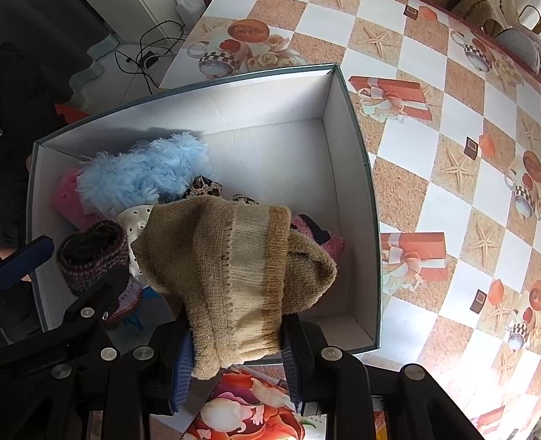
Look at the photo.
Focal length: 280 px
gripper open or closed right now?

Closed on some fabric

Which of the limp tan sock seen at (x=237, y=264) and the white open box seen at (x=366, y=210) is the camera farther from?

the white open box

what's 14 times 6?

14 times 6 is 84.

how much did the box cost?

Can't tell from the photo

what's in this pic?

A black gripper holds a tan piece of fabric over an open white box of soft items, on a checkered tablecloth printed with cups and starfish.

